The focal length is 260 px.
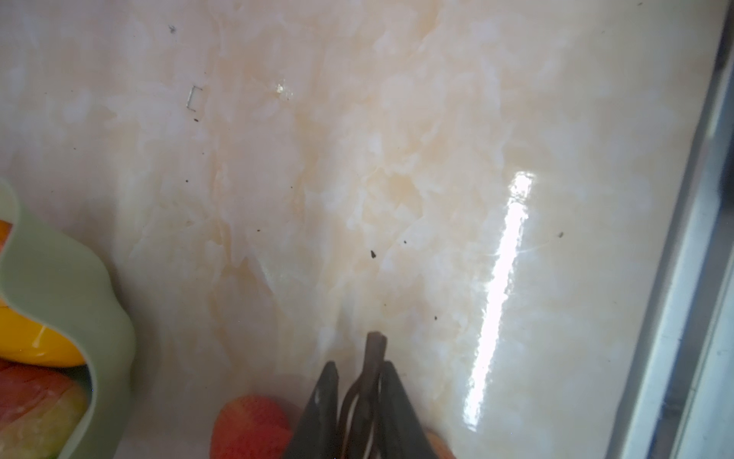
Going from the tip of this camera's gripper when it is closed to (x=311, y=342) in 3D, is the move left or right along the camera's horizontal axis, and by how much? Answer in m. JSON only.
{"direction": "left", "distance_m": 0.024}

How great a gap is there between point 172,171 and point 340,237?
0.356 ft

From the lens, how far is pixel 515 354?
11.9 centimetres

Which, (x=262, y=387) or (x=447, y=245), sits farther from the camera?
(x=262, y=387)

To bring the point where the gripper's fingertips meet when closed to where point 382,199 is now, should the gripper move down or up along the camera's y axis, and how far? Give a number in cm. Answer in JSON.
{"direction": "up", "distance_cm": 6.5}

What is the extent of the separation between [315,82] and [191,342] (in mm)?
156

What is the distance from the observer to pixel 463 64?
11.9cm

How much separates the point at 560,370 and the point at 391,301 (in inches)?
3.14

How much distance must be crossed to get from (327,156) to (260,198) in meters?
0.044

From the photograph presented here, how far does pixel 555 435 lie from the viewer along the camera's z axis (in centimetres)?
11.7

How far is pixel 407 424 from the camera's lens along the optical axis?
0.065m

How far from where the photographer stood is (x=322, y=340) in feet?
0.450

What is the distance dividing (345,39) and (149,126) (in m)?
0.125

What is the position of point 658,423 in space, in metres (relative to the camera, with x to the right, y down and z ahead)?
(0.127, 0.077, 0.109)

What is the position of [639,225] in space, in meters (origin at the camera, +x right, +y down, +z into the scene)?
(0.118, -0.001, 0.108)

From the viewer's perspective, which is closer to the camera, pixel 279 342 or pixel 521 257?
pixel 521 257

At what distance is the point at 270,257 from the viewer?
14.2 cm

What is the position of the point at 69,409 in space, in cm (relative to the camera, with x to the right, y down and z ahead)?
(-13.8, 8.1, 12.2)

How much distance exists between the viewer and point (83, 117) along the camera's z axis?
0.539 ft

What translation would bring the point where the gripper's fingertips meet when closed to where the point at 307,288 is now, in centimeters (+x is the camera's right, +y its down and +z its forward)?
(-2.6, -2.1, 4.4)

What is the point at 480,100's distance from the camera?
118mm

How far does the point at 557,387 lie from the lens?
116 mm

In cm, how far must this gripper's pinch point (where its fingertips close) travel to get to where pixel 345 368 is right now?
4.5

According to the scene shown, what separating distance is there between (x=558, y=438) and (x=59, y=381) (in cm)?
23.8

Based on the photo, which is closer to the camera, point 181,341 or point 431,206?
point 431,206
